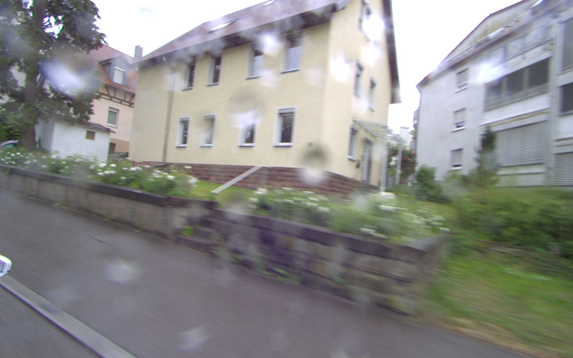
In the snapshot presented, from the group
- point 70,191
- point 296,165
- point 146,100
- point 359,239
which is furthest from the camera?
point 146,100

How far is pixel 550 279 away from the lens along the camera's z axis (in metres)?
6.21

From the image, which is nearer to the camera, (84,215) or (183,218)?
(183,218)

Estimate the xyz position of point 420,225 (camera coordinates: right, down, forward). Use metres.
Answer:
(2.33, 0.66, 5.15)

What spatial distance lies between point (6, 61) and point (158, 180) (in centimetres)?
1047

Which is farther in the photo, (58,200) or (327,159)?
(327,159)

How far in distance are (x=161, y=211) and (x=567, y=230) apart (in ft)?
30.4

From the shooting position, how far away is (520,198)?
7.63m

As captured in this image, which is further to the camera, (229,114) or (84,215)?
(229,114)

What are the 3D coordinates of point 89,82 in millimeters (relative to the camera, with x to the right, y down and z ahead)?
(-10063, -5130, 14991)

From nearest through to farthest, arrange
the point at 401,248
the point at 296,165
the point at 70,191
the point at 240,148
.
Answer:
the point at 401,248 → the point at 70,191 → the point at 296,165 → the point at 240,148

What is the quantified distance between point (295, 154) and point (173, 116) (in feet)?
26.7

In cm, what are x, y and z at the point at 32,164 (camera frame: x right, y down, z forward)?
(-820, -68, 944)

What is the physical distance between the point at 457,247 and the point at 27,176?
1256 cm

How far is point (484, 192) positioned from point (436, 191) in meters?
5.56

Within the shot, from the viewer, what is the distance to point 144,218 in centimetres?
629

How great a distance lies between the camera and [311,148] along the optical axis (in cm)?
1090

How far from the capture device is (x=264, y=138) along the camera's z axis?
1214 centimetres

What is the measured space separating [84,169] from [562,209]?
12.1m

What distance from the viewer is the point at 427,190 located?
14.8m

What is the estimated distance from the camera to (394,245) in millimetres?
3777

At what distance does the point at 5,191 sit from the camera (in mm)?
9635

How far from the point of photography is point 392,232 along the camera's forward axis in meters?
4.11
